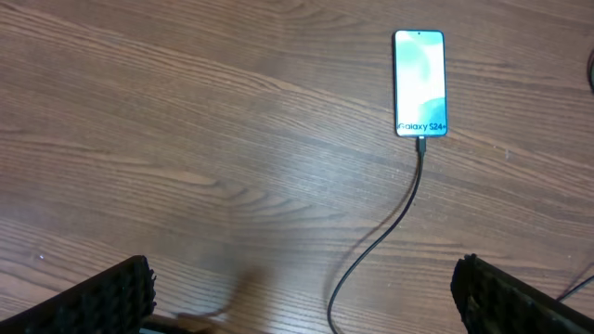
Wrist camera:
<question>Along the gripper's pointing direction, would the phone lie beyond a 0.3 metres advance? (yes/no)</question>
<answer>yes</answer>
<question>State whether the phone appears left or right of the gripper.</question>
<answer>right</answer>
